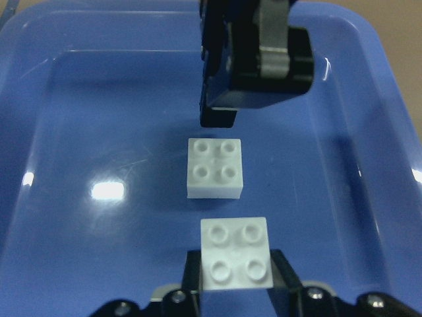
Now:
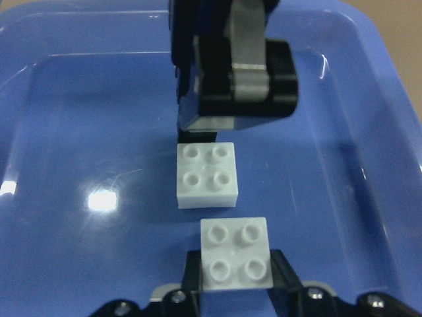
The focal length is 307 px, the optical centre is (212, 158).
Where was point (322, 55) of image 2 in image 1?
[326, 59]
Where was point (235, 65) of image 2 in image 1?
moved
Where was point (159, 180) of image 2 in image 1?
[170, 171]
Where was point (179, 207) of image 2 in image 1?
[188, 197]
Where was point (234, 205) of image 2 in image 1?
[238, 197]
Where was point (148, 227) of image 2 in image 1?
[159, 213]
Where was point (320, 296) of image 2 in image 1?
on the gripper
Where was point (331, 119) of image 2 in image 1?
[332, 119]
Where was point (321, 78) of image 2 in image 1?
[324, 79]
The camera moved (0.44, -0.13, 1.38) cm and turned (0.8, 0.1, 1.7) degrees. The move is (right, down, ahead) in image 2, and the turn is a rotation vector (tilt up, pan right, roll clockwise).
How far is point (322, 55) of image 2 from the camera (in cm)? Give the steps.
Same point in image 1: (326, 59)
Lens distortion: small
With the camera's turn undone = (326, 59) rotated by (-0.8, -0.1, -1.7) degrees = (322, 60)
Parallax in y = 60 - 55 = 5 px, too small to triangulate
Depth by eye ≈ 23.4 cm
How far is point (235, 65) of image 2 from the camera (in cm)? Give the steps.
Same point in image 1: it moved, so can't triangulate
Depth by eye ≈ 7.4 cm
